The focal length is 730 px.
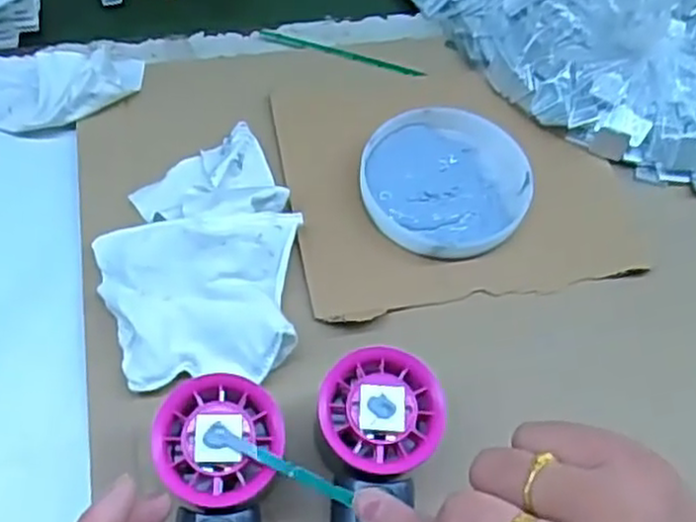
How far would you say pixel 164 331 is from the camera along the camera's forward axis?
1.226 feet

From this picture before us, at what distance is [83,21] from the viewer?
20.16 inches

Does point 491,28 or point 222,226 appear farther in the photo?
point 491,28

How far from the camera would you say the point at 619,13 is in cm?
48.0

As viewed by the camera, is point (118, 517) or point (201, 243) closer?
point (118, 517)

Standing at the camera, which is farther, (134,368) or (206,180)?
(206,180)

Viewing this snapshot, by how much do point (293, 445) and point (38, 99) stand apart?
0.270 metres

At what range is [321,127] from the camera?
0.469 m

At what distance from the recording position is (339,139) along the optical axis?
18.37 inches

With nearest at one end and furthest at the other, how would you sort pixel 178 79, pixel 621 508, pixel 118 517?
pixel 621 508, pixel 118 517, pixel 178 79

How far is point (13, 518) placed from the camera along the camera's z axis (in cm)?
34.1

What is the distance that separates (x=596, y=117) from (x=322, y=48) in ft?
0.619

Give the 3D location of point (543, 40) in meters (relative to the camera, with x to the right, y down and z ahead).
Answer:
(0.129, -0.146, 0.487)

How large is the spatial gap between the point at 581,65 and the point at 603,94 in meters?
0.023

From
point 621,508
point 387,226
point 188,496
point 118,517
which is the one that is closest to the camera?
point 621,508

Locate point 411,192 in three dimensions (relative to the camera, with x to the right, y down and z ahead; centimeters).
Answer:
(3.8, -4.1, 44.1)

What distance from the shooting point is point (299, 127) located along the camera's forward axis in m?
0.466

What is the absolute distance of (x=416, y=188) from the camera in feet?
1.454

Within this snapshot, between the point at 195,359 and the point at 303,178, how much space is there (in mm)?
136

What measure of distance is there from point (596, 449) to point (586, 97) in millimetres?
281

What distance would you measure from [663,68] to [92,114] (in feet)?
1.190

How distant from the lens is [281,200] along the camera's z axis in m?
0.419

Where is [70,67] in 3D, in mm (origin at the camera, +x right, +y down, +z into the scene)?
(-178, -124, 458)
